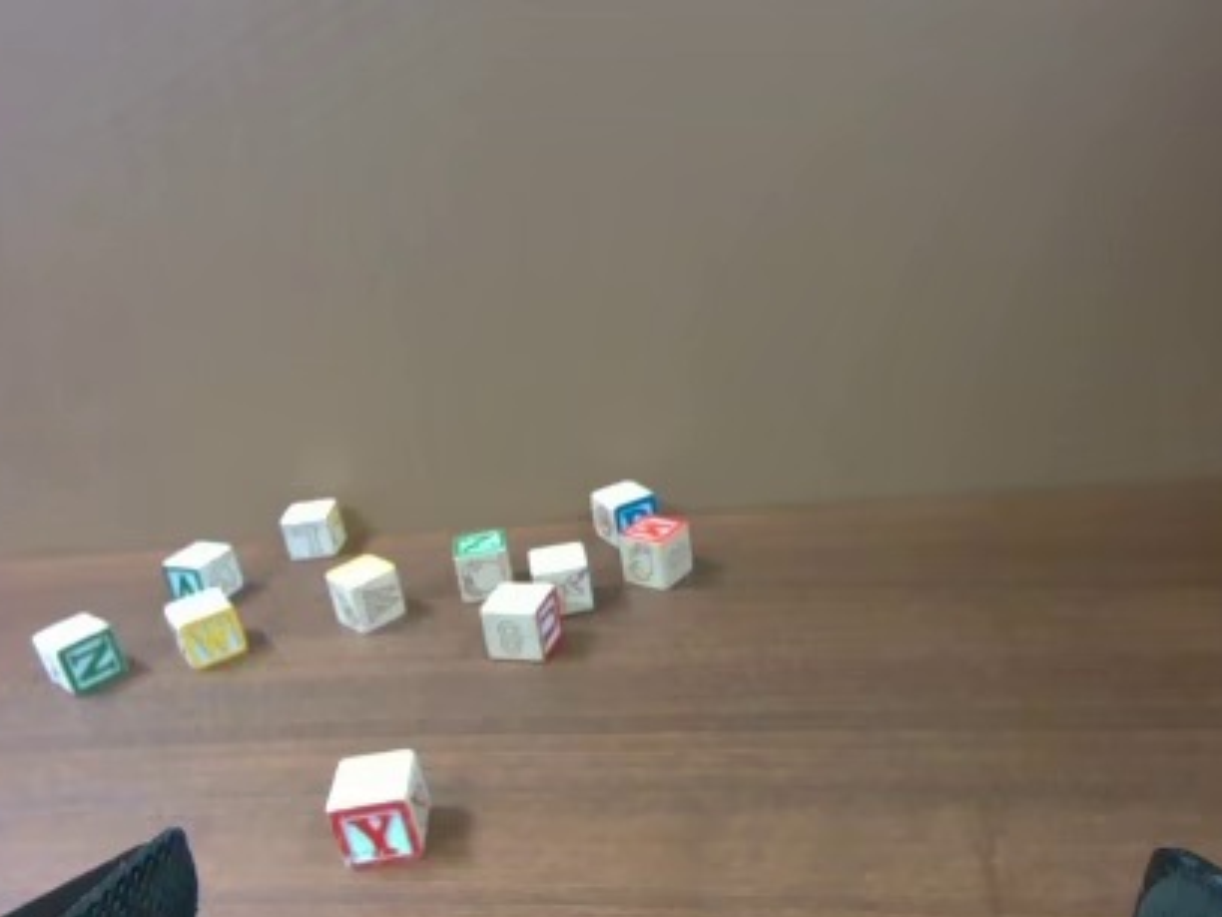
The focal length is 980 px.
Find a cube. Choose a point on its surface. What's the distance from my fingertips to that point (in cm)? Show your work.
Where the fingertips would meet: at (662, 893), depth ≈ 9.5 cm
Cube: at (378, 795), depth ≈ 36.7 cm
Ahead = object depth - fingertip depth = 36.7 - 9.5 = 27.2 cm
Right of the fingertips ≈ -10.8 cm
Down from the fingertips ≈ 6.3 cm
Distance = √(ahead² + right² + down²) = √(27.2² + (-10.8)² + 6.3²) = 29.9 cm
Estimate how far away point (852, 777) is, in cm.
39.1
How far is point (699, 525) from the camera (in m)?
0.62
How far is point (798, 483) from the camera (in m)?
0.63
